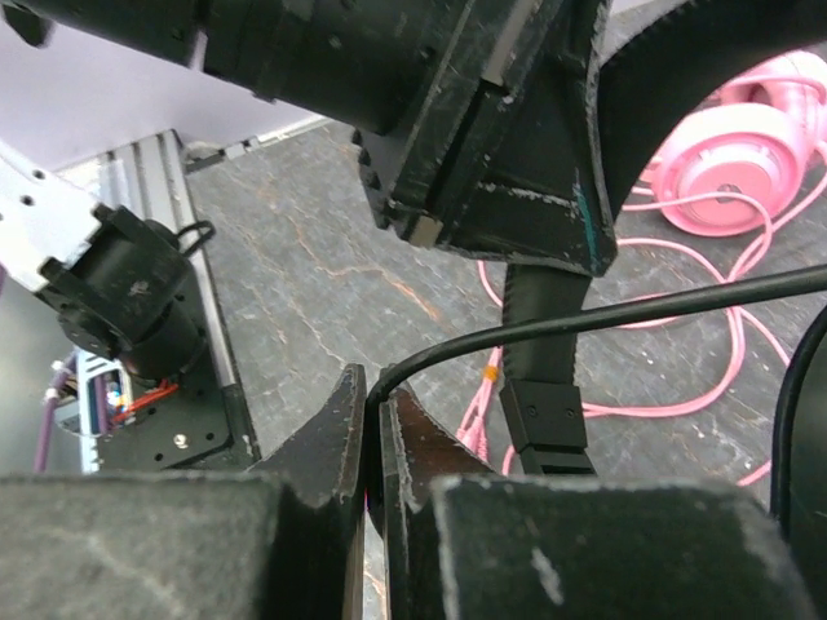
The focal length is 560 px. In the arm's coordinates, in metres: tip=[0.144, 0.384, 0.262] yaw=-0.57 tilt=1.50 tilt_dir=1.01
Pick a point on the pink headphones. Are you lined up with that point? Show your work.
Pink headphones: at (742, 147)
Going straight down, the gripper lands at: (427, 564)
Gap right in the picture ~ 0.241 m
Gap up in the picture ~ 0.253 m
Picture right, in the arm's axes = (cos(yaw), sin(yaw)) = (cos(-0.57), sin(-0.57)) = (0.842, -0.540)
Picture up, in the arm's axes = (-sin(yaw), cos(yaw)) = (0.540, 0.842)
Move = gap right * picture right + gap up * picture up = 0.241 * (0.842, -0.540) + 0.253 * (0.540, 0.842) = (0.340, 0.083) m
New position = tip + move = (0.144, 0.384) + (0.340, 0.083) = (0.484, 0.467) m
Length of the move = sqrt(0.340**2 + 0.083**2) = 0.350 m
Lined up (within 0.02 m)? 0.350 >= 0.02, so no
